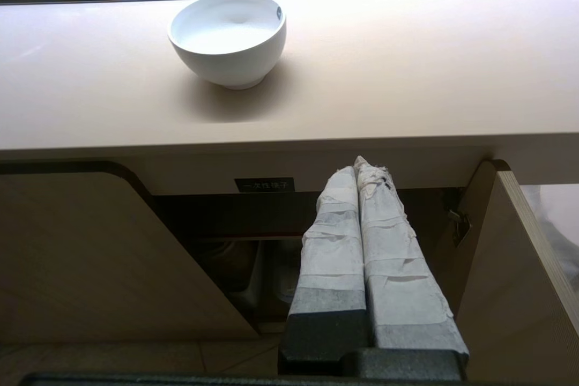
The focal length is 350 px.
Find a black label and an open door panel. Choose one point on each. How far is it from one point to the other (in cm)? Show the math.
Black label: pixel (265, 184), depth ≈ 39.8 cm
Open door panel: pixel (520, 278), depth ≈ 34.0 cm
Gap across the image ≈ 28.1 cm
Depth gap = 39.8 - 34.0 = 5.8 cm
Total distance = √(gap across the image² + depth gap²) = √(28.1² + 5.8²) = 28.7 cm
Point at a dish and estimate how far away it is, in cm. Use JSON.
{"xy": [228, 40], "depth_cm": 38.4}
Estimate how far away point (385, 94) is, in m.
0.359
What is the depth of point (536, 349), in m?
0.326
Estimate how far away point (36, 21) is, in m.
0.446
